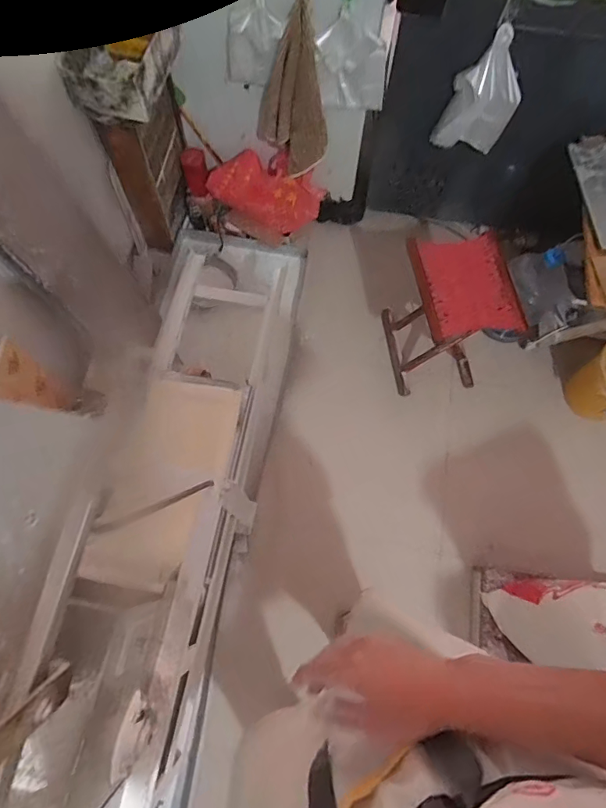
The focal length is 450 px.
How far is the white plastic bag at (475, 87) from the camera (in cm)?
127.1
